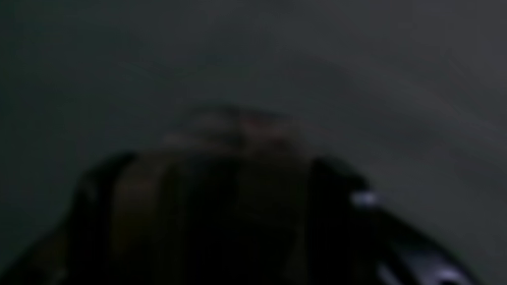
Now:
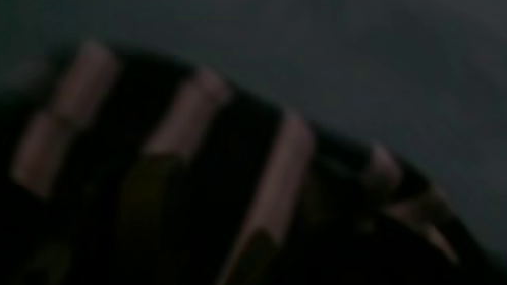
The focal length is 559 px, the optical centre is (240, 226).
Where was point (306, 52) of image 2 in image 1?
[309, 118]
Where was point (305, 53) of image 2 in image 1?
[308, 119]
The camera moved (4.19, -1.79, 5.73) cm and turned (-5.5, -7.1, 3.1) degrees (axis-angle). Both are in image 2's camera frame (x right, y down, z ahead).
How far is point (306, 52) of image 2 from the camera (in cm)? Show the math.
Same point in image 1: (309, 118)
Lens distortion: small
Without the rotation = (309, 118) rotated by (5.5, 7.1, -3.1) degrees = (376, 52)
Shift in x = 376 - 306 = 70 px
Pixels from centre = 376 - 240 = 136 px
Depth = (focal length × move right - pixels from centre × move ahead) / shift = (559 × 4.19 - 136 × 5.73) / 70 = (2342.21 - 779.28) / 70 = 1562.93 / 70 = 22.3 cm
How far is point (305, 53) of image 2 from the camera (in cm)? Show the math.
Same point in image 1: (308, 119)
Lens distortion: small
Without the rotation = (308, 119) rotated by (5.5, 7.1, -3.1) degrees = (375, 53)
Shift in x = 375 - 305 = 70 px
Pixels from centre = 375 - 240 = 135 px
Depth = (focal length × move right - pixels from centre × move ahead) / shift = (559 × 4.19 - 135 × 5.73) / 70 = (2342.21 - 773.55) / 70 = 1568.66 / 70 = 22.4 cm
